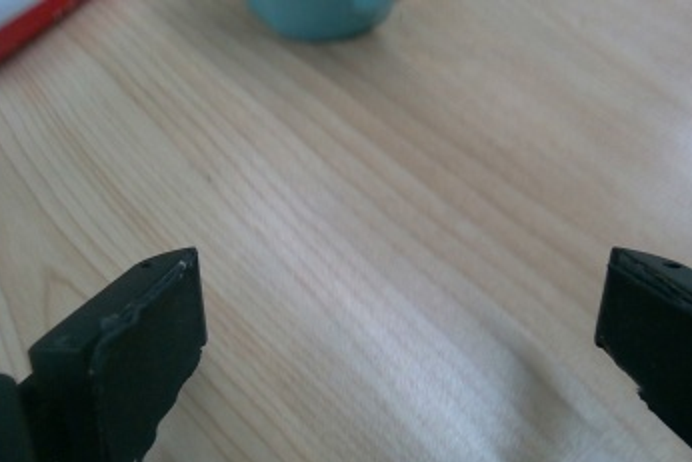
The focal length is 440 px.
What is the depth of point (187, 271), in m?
0.082
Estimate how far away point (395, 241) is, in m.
0.139
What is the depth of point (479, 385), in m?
0.116
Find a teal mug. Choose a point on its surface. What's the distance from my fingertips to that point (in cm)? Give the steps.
Where the fingertips would meet: at (395, 264), depth: about 11.2 cm
Teal mug: at (313, 21), depth: about 18.3 cm
Forward = object depth - fingertip depth = 18.3 - 11.2 = 7.1 cm
Right of the fingertips: about -2.9 cm
Down from the fingertips: about -9.9 cm
Straight-line distance = sqrt(forward^2 + right^2 + down^2) = sqrt(7.1^2 + (-2.9)^2 + (-9.9)^2) = 12.5 cm
